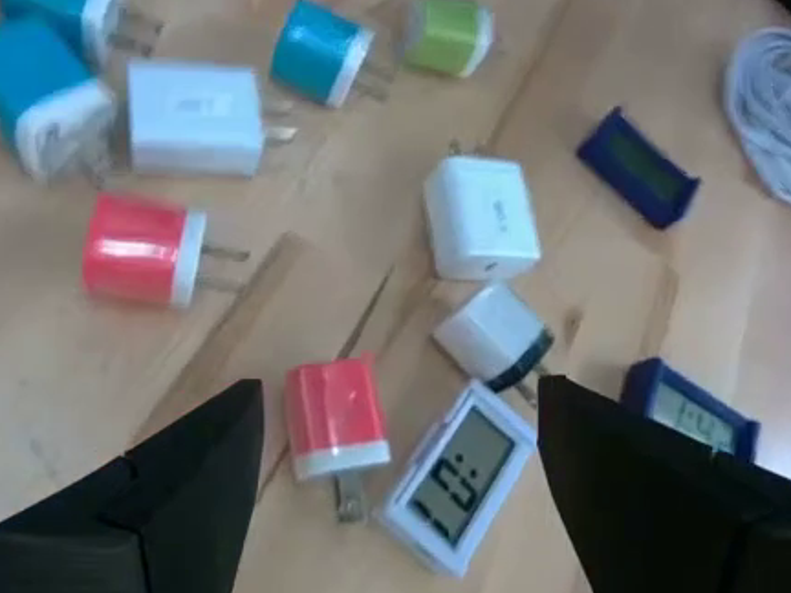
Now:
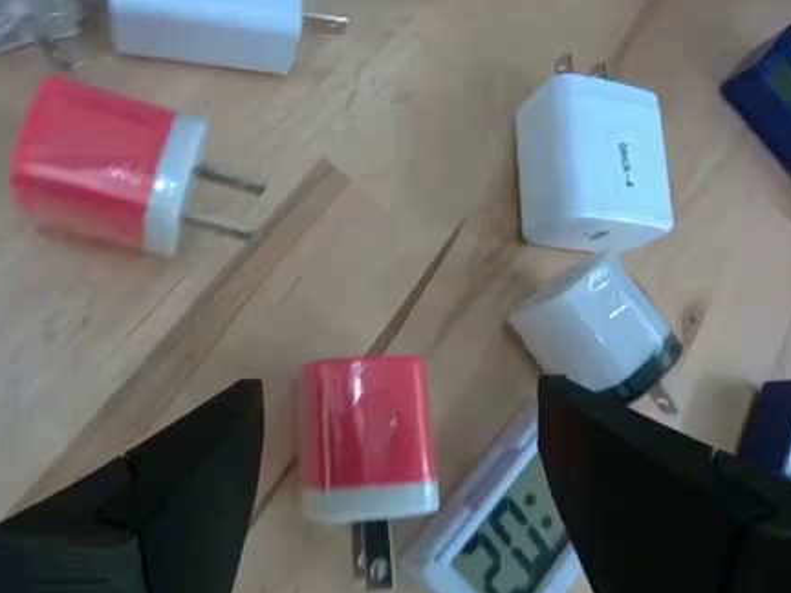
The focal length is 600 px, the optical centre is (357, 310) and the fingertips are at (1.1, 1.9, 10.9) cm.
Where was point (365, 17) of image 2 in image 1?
[306, 128]
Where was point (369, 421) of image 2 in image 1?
[336, 403]
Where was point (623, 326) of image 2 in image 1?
[511, 328]
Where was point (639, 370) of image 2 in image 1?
[524, 356]
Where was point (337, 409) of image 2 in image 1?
[313, 397]
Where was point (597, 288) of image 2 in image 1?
[490, 304]
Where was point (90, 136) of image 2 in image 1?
[133, 232]
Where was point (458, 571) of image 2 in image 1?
[412, 510]
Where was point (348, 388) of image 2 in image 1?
[319, 383]
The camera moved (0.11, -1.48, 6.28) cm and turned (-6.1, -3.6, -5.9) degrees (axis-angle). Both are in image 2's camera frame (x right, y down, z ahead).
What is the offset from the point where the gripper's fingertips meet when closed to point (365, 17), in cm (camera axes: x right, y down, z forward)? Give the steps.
In image 1: (306, 128)
Lens distortion: small
Corrected for the turn = (306, 128) rotated by (6.1, 3.6, 5.9) degrees = (366, 54)
Shift in y = 54 − 17 = 37 px
Pixels from centre = 54 − 310 = -256 px
Depth = (focal length × move down − pixels from centre × move ahead) / shift = (600 × (-1.48) − (-256) × 6.28) / 37 = (-888 − (-1607.68)) / 37 = 719.68 / 37 = 19.5 cm
Right of the camera = (x − centre x) × depth / focal length = (365 − 357) × 19.5 / 600 = 0.3 cm
Down from the camera = (y − centre y) × depth / focal length = (17 − 310) × 19.5 / 600 = -9.5 cm
From the fingertips = (right, down, depth) − fingertips = (0.3, -9.5, 19.5) − (1.1, 1.9, 10.9) = (-0.8, -11.4, 8.6) cm
Between the fingers? no
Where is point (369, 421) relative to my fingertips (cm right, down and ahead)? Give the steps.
In image 1: (336, 403)
Lens distortion: small
Corrected for the turn = (336, 403) rotated by (6.1, 3.6, 5.9) degrees = (368, 338)
Shift in y = 338 − 421 = -83 px
Pixels from centre = 338 − 310 = 28 px
Depth = (focal length × move down − pixels from centre × move ahead) / shift = (600 × (-1.48) − 28 × 6.28) / (-83) = (-888 − 175.84) / (-83) = -1063.84 / (-83) = 12.8 cm
Right of the camera = (x − centre x) × depth / focal length = (369 − 357) × 12.8 / 600 = 0.3 cm
Down from the camera = (y − centre y) × depth / focal length = (421 − 310) × 12.8 / 600 = 2.4 cm
From the fingertips = (right, down, depth) − fingertips = (0.3, 2.4, 12.8) − (1.1, 1.9, 10.9) = (-0.8, 0.5, 1.9) cm
Between the fingers? no
